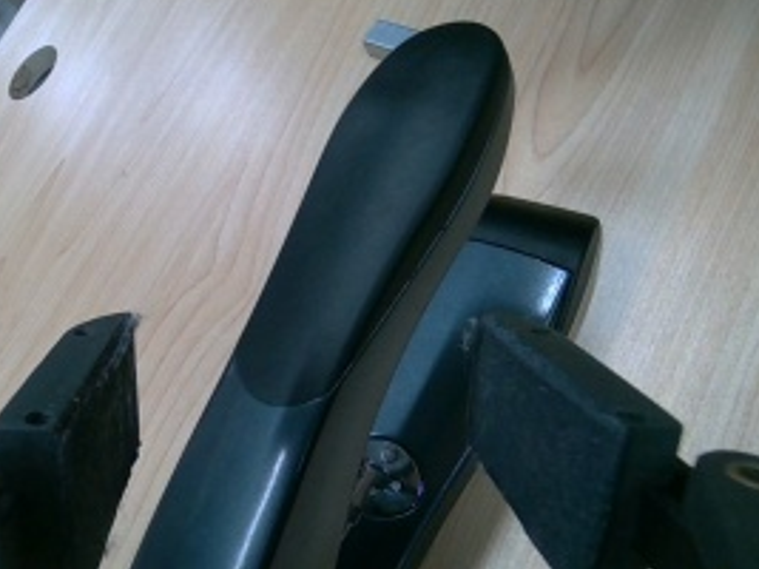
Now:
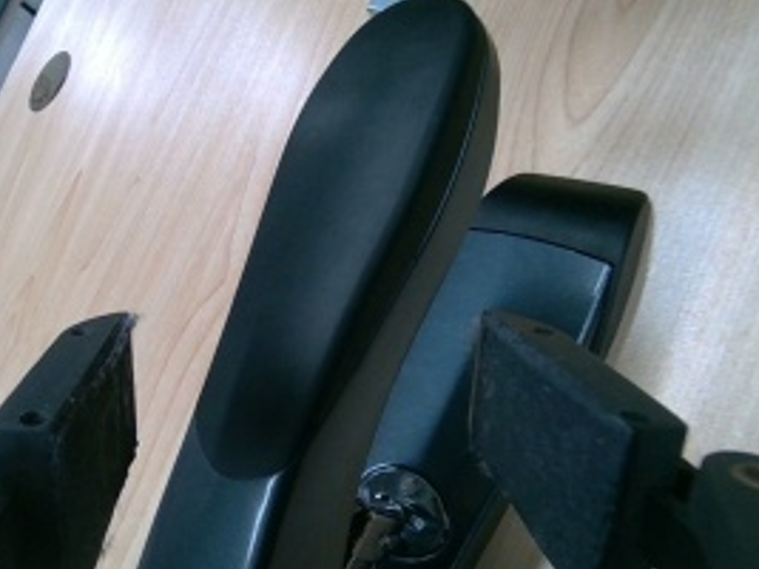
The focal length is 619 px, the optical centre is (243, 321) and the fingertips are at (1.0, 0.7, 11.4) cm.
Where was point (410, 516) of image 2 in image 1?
[388, 480]
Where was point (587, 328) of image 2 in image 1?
[548, 323]
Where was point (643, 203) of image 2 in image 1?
[596, 226]
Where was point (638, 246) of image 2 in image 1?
[590, 260]
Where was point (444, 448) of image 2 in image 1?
[421, 421]
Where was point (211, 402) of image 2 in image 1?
[252, 348]
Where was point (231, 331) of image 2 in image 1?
[268, 297]
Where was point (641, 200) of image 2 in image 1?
[594, 223]
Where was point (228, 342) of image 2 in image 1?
[265, 305]
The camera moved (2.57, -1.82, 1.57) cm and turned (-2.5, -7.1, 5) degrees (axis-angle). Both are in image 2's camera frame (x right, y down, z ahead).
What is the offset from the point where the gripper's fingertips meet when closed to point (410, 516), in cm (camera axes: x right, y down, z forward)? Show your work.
Same point in image 1: (388, 480)
Lens distortion: small
Without the rotation = (388, 480) rotated by (2.5, 7.1, -5) degrees = (483, 440)
Parallax in y = 440 - 516 = -76 px
Pixels from centre = 440 - 321 = 119 px
Depth = (focal length * move down - pixels from centre * move ahead) / parallax = (619 * (-1.82) - 119 * 1.57) / (-76) = (-1126.58 - 186.83) / (-76) = -1313.41 / (-76) = 17.3 cm
Right of the camera = (x - centre x) * depth / focal length = (410 - 243) * 17.3 / 619 = 4.7 cm
Down from the camera = (y - centre y) * depth / focal length = (516 - 321) * 17.3 / 619 = 5.4 cm
From the fingertips = (right, down, depth) - fingertips = (4.7, 5.4, 17.3) - (1.0, 0.7, 11.4) = (3.7, 4.7, 5.9) cm
Between the fingers? no
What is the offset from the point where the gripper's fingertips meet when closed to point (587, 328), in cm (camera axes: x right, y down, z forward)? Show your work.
Same point in image 1: (548, 323)
Lens distortion: small
Without the rotation = (548, 323) rotated by (2.5, 7.1, -5) degrees = (648, 263)
Parallax in y = 263 - 328 = -65 px
Pixels from centre = 263 - 321 = -58 px
Depth = (focal length * move down - pixels from centre * move ahead) / parallax = (619 * (-1.82) - (-58) * 1.57) / (-65) = (-1126.58 - (-91.06)) / (-65) = -1035.52 / (-65) = 15.9 cm
Right of the camera = (x - centre x) * depth / focal length = (587 - 243) * 15.9 / 619 = 8.8 cm
Down from the camera = (y - centre y) * depth / focal length = (328 - 321) * 15.9 / 619 = 0.2 cm
From the fingertips = (right, down, depth) - fingertips = (8.8, 0.2, 15.9) - (1.0, 0.7, 11.4) = (7.8, -0.5, 4.5) cm
Between the fingers? no
